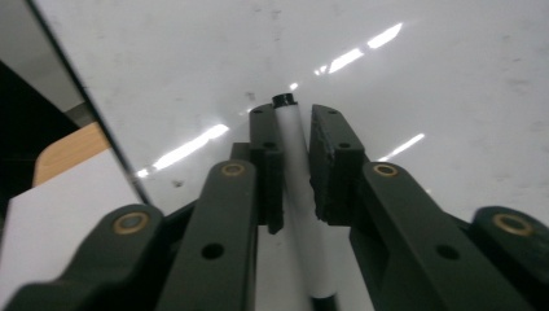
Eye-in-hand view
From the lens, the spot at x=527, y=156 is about 4.6 inches away.
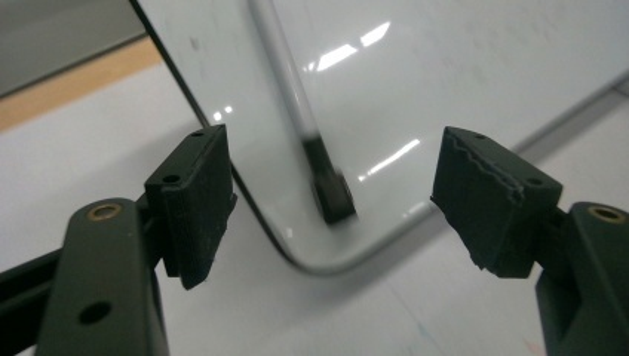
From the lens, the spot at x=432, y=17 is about 6.9 inches away.
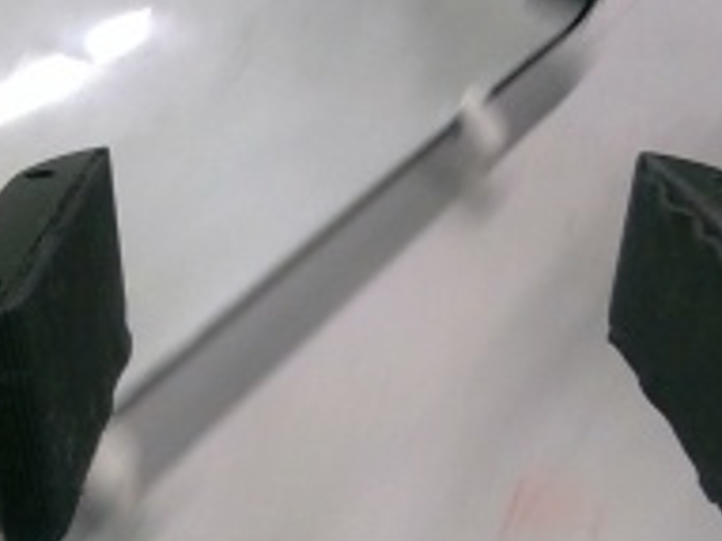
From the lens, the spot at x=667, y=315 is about 4.0 inches away.
